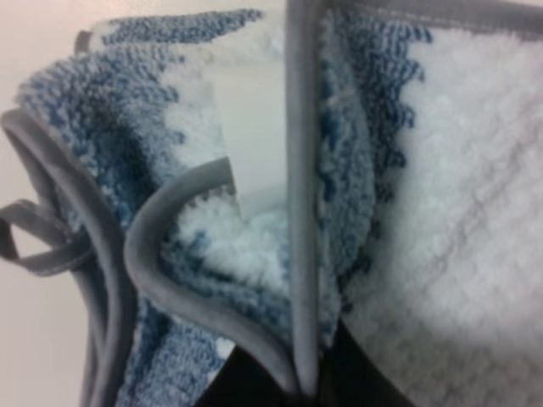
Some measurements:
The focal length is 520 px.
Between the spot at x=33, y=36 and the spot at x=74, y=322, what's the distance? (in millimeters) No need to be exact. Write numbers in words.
one hundred nineteen millimetres

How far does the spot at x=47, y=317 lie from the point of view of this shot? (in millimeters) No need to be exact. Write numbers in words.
two hundred twenty-eight millimetres

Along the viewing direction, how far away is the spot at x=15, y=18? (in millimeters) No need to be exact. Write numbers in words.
one hundred ninety-six millimetres

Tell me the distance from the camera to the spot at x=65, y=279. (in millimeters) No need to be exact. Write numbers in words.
two hundred twenty-two millimetres

